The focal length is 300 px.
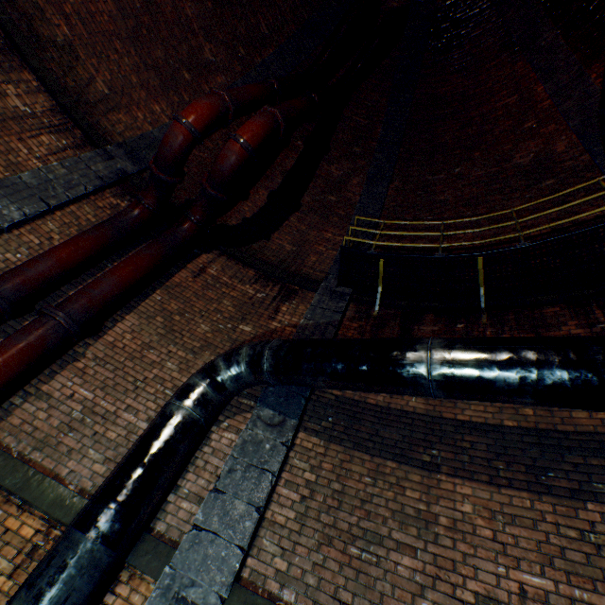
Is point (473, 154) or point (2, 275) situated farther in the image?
point (473, 154)

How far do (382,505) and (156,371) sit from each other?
365 centimetres

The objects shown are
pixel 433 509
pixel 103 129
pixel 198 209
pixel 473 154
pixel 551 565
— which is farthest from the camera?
pixel 473 154

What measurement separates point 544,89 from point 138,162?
9.54 meters

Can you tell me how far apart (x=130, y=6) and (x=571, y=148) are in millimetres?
10499

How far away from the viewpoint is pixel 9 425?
3.73 m

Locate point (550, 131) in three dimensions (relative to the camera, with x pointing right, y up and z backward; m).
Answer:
(5.73, 3.94, -6.98)

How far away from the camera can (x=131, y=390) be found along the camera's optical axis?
14.6 ft

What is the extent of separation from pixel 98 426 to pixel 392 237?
7048mm

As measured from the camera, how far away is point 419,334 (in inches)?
214

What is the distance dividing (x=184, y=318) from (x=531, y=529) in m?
5.41

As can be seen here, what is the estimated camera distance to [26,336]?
3.74m

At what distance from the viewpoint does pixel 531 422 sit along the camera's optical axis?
3.70 m

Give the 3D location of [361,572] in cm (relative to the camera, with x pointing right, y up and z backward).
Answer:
(60, -273, -306)

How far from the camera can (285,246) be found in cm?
758

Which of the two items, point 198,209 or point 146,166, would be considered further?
point 146,166

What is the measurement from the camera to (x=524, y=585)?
8.80ft

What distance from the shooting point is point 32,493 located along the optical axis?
3.35 metres

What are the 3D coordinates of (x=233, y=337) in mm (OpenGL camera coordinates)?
(-1240, -641, -5473)

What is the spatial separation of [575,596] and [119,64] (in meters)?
11.2

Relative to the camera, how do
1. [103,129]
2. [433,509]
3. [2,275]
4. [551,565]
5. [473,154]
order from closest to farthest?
[551,565], [433,509], [2,275], [103,129], [473,154]

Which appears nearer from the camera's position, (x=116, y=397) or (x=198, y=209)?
(x=116, y=397)

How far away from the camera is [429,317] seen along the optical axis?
18.7ft
